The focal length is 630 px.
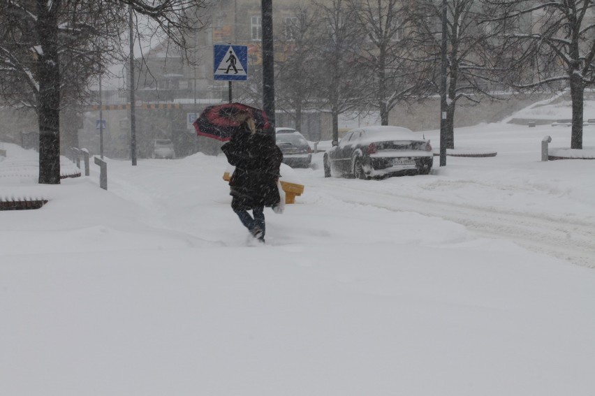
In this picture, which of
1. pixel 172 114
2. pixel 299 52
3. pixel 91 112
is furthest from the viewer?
pixel 91 112

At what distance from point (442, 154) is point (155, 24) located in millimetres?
9148

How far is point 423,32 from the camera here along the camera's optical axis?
24.3 meters

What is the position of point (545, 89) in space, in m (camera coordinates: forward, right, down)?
(19.61, 7.76, -3.39)

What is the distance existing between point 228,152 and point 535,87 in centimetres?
1603

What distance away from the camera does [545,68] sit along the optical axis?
18.7 meters

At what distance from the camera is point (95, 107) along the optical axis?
48.2 m

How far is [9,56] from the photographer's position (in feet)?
42.3

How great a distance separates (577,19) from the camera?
19.1 m

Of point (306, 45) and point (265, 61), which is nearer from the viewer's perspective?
point (265, 61)

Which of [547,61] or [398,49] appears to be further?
[398,49]

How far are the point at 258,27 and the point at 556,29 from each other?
3852 cm

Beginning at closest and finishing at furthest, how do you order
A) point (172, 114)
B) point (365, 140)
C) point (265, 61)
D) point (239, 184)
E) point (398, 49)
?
point (239, 184) < point (265, 61) < point (365, 140) < point (398, 49) < point (172, 114)

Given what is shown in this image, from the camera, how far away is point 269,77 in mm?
9523

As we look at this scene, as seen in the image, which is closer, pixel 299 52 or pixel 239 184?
pixel 239 184

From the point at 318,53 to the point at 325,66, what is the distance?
2.53ft

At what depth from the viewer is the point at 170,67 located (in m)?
69.8

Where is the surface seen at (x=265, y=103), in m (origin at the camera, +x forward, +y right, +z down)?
(9.66, -0.49, -1.46)

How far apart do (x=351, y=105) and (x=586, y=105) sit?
34868mm

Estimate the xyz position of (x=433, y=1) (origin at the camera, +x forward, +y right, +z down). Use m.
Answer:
(25.56, 5.54, -8.00)

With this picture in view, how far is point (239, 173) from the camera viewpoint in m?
6.92

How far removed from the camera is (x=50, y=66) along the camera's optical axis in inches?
465

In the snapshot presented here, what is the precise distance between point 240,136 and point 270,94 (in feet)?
9.74
